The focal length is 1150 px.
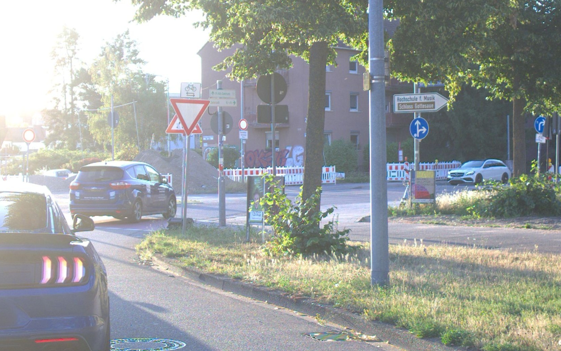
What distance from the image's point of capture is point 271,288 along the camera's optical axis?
12.9 meters

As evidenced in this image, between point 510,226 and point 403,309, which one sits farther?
point 510,226

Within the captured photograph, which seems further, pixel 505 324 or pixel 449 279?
pixel 449 279

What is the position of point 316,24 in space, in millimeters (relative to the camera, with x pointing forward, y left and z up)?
(14525, -462, 1901)

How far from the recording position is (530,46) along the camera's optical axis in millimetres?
27166

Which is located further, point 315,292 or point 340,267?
point 340,267

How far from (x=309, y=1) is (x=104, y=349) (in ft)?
27.9

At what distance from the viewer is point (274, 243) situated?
20.5m

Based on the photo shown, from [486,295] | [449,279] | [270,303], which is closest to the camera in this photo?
[486,295]

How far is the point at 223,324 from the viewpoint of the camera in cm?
1088

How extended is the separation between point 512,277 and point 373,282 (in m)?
1.83

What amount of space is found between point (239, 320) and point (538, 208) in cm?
1765

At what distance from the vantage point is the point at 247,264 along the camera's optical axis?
15.9 metres

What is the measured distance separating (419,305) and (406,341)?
142 centimetres

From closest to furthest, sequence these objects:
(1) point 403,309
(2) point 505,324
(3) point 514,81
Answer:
(2) point 505,324, (1) point 403,309, (3) point 514,81

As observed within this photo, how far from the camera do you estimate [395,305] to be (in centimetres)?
1093

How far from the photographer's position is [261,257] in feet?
57.4

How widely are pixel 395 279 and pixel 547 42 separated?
15124 millimetres

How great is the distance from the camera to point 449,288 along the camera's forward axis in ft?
41.6

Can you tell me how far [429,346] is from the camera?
9011 mm

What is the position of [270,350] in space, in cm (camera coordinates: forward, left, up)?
(943, 8, -142)

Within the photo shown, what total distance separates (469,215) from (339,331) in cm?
1871

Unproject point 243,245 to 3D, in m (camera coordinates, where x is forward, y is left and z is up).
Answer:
(20.21, 0.65, -1.21)
